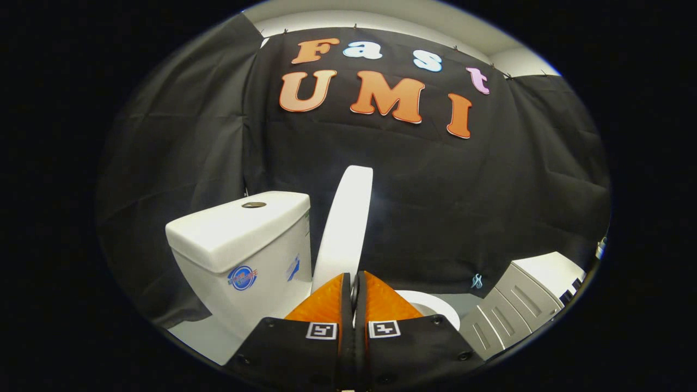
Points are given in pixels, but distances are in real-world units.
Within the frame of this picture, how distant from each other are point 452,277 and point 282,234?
4.473 ft

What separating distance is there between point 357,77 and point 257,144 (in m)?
0.824

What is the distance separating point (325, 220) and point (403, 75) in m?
1.187

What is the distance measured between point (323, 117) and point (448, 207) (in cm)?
98.6

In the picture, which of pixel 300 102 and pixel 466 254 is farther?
pixel 466 254

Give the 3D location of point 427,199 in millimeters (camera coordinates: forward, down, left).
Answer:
(1001, -27, -441)

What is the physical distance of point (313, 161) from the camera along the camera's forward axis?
3.291ft

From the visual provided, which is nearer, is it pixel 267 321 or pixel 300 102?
pixel 267 321

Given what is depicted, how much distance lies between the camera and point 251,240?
206 mm

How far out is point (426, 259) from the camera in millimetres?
1103

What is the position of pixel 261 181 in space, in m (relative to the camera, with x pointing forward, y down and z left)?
(1.089, -0.170, 0.623)

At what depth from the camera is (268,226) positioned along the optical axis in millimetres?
247

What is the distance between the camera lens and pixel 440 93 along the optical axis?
0.828 metres

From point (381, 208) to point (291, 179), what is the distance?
586mm

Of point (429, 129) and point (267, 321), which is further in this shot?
point (429, 129)

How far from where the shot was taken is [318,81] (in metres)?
0.856

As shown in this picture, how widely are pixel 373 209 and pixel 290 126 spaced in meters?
0.779

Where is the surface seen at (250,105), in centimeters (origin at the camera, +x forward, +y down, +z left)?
(89.2, -77.3, 70.7)

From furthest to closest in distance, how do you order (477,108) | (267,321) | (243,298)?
(477,108) > (243,298) > (267,321)

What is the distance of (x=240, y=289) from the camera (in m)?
0.178

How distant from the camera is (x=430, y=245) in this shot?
1.074 meters

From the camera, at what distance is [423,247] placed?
1080 millimetres

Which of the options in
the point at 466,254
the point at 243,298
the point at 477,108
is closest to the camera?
the point at 243,298
